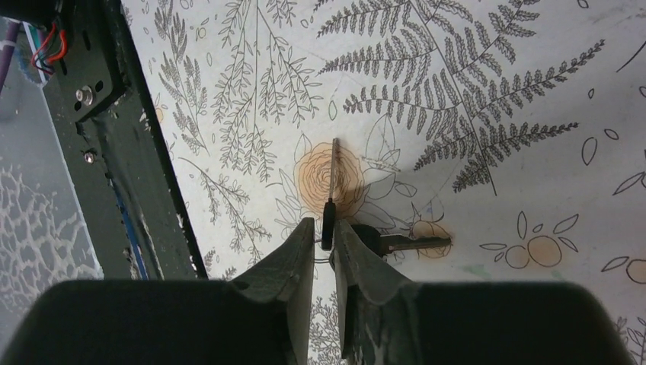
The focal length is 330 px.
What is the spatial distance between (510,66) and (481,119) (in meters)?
0.02

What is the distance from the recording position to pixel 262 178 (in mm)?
191

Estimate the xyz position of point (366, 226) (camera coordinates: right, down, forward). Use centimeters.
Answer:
(2.0, 2.0, 15.9)

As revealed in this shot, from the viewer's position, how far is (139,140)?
24.0cm

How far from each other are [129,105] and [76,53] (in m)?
0.06

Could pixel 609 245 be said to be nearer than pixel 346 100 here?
Yes

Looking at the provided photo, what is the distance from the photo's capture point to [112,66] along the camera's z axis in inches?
9.22

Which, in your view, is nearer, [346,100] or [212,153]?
[346,100]

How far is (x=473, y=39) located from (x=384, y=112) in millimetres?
46

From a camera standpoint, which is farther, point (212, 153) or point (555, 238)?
point (212, 153)

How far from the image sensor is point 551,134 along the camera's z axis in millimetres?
123

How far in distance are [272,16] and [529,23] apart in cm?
12.0

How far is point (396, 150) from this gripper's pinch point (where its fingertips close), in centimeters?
4.8

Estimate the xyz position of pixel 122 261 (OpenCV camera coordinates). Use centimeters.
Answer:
(-16.6, 6.1, 26.5)

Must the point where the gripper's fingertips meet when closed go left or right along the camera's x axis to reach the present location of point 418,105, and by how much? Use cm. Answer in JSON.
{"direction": "right", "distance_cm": 4.1}

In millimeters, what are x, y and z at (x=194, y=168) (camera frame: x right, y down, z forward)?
(-87, -12, 217)

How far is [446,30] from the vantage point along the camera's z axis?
0.442 ft

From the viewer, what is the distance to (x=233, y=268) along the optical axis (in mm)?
213

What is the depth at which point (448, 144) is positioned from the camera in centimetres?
14.1

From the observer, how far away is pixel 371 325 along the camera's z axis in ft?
0.16

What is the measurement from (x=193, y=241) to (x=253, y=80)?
119mm

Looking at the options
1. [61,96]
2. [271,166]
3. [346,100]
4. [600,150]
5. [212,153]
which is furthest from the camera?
[61,96]

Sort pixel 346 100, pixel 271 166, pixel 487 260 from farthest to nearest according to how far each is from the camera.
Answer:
1. pixel 271 166
2. pixel 346 100
3. pixel 487 260

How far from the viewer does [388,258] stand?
0.528 ft

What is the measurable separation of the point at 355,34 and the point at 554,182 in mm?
105

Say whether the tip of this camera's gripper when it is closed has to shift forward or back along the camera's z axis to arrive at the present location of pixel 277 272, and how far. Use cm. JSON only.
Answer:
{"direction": "back", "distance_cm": 6.4}

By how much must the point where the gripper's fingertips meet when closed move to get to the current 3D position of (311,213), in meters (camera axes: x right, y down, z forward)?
(-0.007, -0.004, 0.029)
